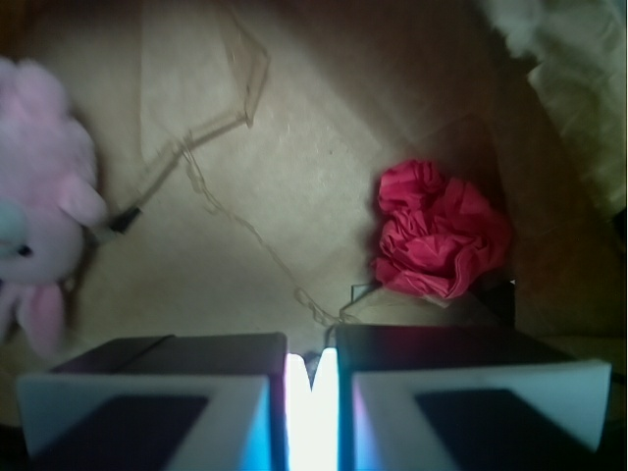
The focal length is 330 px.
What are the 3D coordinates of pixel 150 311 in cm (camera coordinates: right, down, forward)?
(-6.8, 3.3, 14.8)

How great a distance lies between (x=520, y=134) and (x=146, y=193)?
144 mm

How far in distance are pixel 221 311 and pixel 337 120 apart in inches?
4.12

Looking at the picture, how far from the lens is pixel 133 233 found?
0.465ft

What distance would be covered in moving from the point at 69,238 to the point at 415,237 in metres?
0.13

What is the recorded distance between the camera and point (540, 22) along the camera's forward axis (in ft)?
0.25

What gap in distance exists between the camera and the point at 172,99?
0.446 feet

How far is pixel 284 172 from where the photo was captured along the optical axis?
0.15 metres

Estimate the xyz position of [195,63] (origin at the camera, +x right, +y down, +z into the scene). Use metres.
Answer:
(-0.044, -0.076, 0.136)

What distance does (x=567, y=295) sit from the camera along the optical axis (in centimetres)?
9.1

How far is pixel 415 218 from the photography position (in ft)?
0.43

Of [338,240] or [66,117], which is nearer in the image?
[66,117]

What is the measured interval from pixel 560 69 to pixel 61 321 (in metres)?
0.19

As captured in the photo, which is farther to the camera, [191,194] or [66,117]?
[191,194]

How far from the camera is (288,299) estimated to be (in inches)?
6.25

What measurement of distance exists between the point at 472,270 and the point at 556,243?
0.03 metres

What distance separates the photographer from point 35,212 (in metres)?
0.10

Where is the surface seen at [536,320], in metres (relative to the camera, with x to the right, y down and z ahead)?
(0.081, 0.027, 0.105)

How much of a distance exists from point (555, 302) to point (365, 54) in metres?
0.12

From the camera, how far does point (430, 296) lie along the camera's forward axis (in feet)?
0.41
